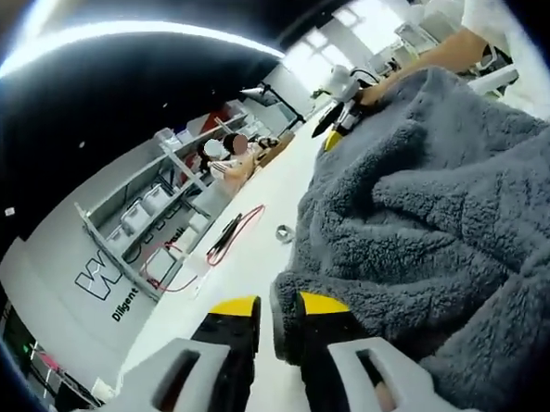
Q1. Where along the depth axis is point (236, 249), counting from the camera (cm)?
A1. I'd estimate 38.6 cm.

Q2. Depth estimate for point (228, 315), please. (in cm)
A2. Estimated at 8.2 cm.

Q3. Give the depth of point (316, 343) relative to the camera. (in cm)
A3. Point (316, 343) sits about 6.1 cm away.

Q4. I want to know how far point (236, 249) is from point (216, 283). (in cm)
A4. ~8.2 cm

